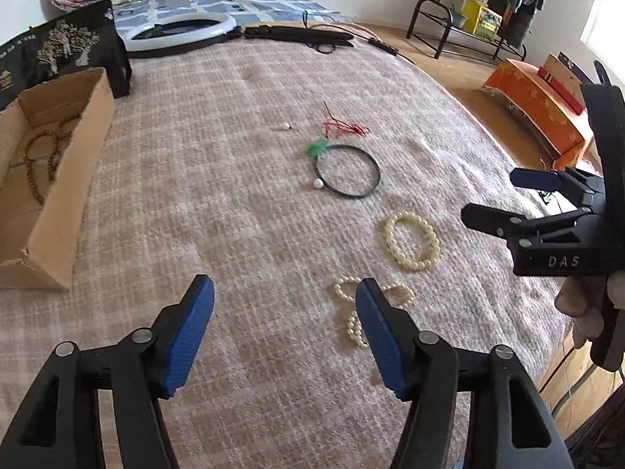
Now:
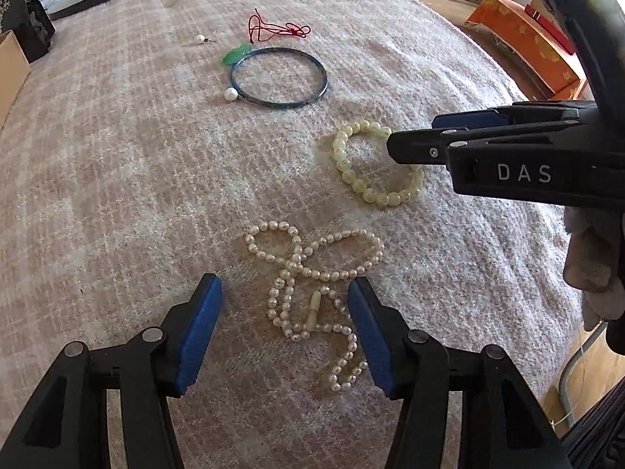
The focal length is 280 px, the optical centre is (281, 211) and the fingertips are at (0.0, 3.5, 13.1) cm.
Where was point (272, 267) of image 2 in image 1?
[349, 305]
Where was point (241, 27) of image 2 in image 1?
[315, 118]
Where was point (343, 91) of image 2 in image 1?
[390, 186]
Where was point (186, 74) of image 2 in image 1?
[280, 159]
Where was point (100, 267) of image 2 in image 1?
[232, 299]
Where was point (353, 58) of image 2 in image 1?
[397, 156]
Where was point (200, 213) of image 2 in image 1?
[304, 268]
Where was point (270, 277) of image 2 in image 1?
[348, 310]
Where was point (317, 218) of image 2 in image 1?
[376, 276]
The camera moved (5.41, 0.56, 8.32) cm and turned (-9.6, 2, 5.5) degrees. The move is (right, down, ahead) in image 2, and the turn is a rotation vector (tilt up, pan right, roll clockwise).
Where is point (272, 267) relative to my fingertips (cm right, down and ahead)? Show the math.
Match in image 1: (349, 305)
Lens distortion: too large to triangulate
Depth ≈ 12.7 cm
Right of the camera = (x − centre x) × depth ÷ focal length = (272 − 281) × 12.7 ÷ 280 = -0.4 cm
Down from the camera = (y − centre y) × depth ÷ focal length = (267 − 211) × 12.7 ÷ 280 = 2.5 cm
From the fingertips = (right, down, depth) − fingertips = (-0.4, 2.5, 12.7) − (0.0, 3.5, 13.1) = (-0.4, -1.0, -0.4) cm
Is that point where the fingertips would close? yes
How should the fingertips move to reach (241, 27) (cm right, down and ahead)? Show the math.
Match in image 1: (315, 118)
Lens distortion: too large to triangulate
Depth ≈ 22.4 cm
Right of the camera ≈ -3.8 cm
Down from the camera ≈ -17.5 cm
From the fingertips = (right, down, depth) − fingertips = (-3.8, -17.5, 22.4) − (0.0, 3.5, 13.1) = (-3.8, -21.0, 9.3) cm
Is that point where the fingertips would close? no
